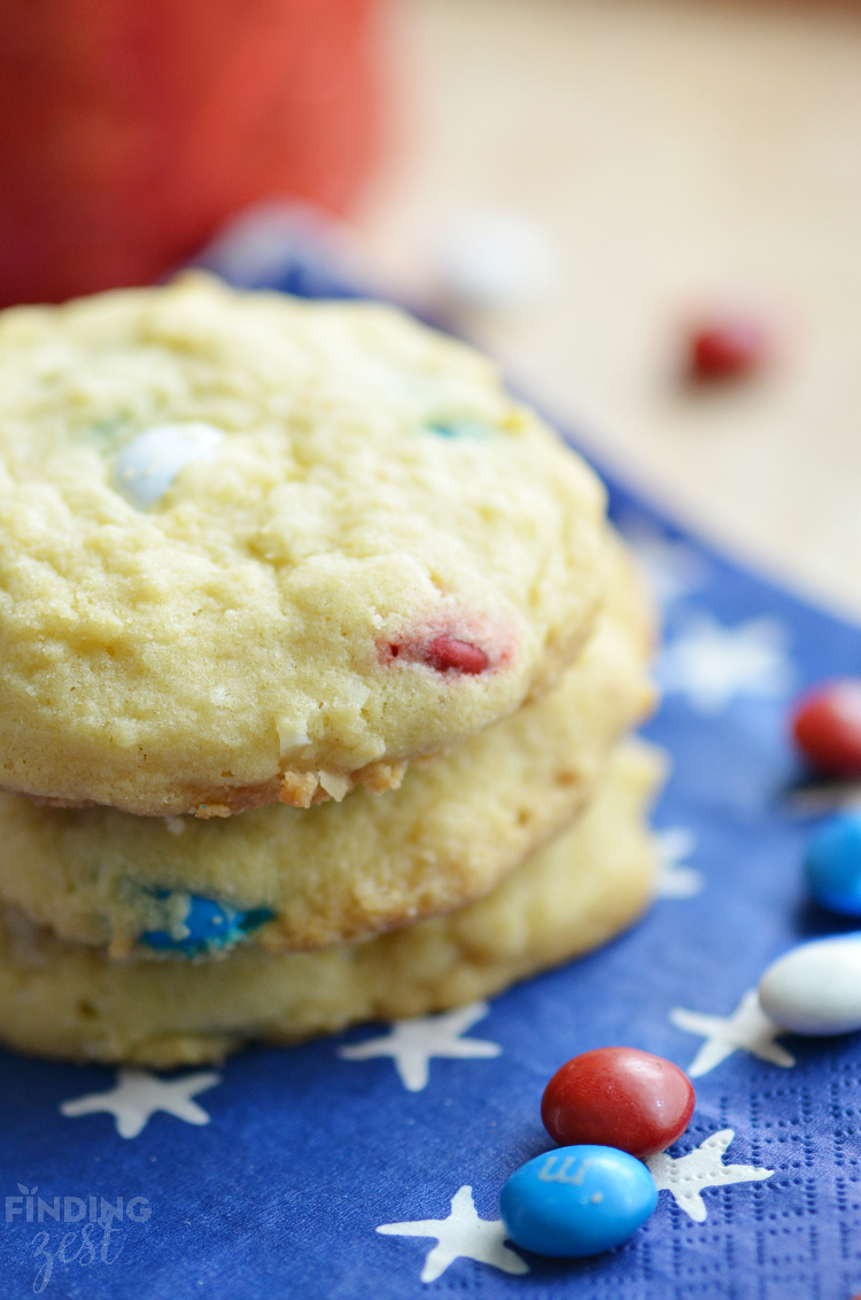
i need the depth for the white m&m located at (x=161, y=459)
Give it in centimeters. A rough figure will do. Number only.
19
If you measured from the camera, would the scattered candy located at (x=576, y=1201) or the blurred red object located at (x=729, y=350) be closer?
scattered candy
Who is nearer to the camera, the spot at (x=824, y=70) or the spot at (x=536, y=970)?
spot at (x=536, y=970)
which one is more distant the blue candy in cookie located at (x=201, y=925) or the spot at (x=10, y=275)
spot at (x=10, y=275)
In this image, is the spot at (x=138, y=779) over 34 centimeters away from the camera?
No
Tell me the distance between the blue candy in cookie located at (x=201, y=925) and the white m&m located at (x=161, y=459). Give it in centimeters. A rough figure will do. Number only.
4
